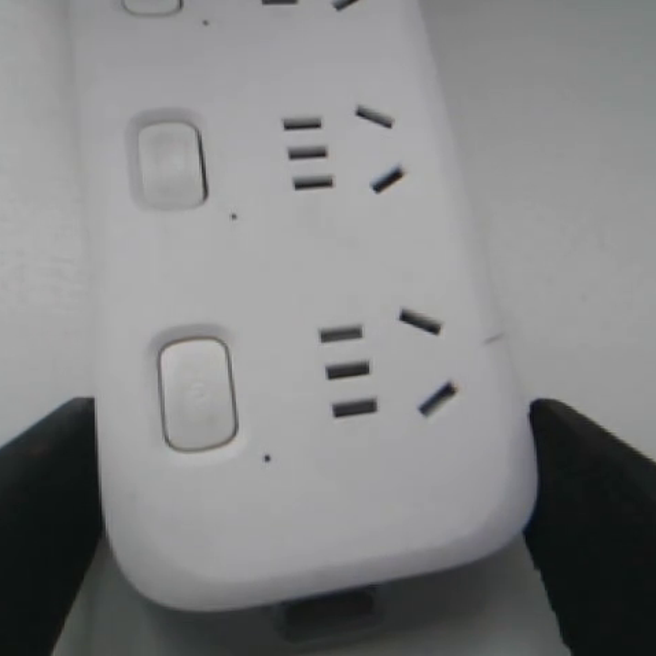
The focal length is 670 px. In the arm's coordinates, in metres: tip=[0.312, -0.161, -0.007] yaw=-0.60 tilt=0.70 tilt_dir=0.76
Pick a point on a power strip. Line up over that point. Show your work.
Power strip: pixel (302, 272)
Where the gripper would land: (321, 476)
Error right in the picture ≈ -0.006 m
Error up in the picture ≈ 0.032 m
Picture right, in the arm's axes = (cos(yaw), sin(yaw)) = (cos(-0.60), sin(-0.60)) = (0.825, -0.565)
Picture up, in the arm's axes = (-sin(yaw), cos(yaw)) = (0.565, 0.825)
Move = error right × picture right + error up × picture up = -0.006 × (0.825, -0.565) + 0.032 × (0.565, 0.825) = (0.013, 0.030) m
New position = tip + move = (0.312, -0.161) + (0.013, 0.030) = (0.325, -0.131) m
Distance to move = √(0.013² + 0.030²) = 0.033 m
Lined up before the move (within 0.02 m)? 0.033 ≥ 0.02, so no
